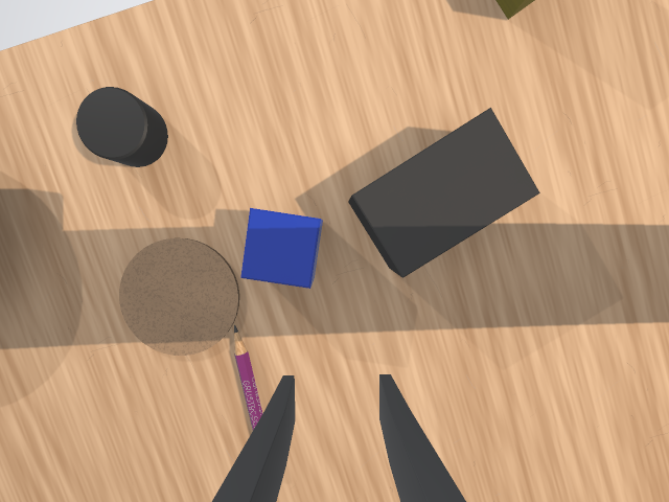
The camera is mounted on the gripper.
[request] camera to the spot at (333, 4) distance pls
Report lengths in meters. Round it. Just the number.
[reply] 0.23
[request] Where along the depth axis is the coaster seen at (179, 296), counting from the camera (meters)? Round it. Just the number.
[reply] 0.24
[request] I'd like to know which is nearer the camera: the block seen at (281, 248) or the pencil seen at (247, 380).
[reply] block
[request] Does the camera see the cylinder seen at (121, 128) from a shorter distance than the spot at (331, 382)? Write 1 for yes and 0 for no.
[reply] 1
[request] The spot at (110, 12) or the box seen at (443, 195), farther from camera?
[reply] spot at (110, 12)
[request] Does the spot at (69, 373) fall at a range of less than 0.6 metres from the camera? Write 1 for yes and 0 for no.
[reply] 1
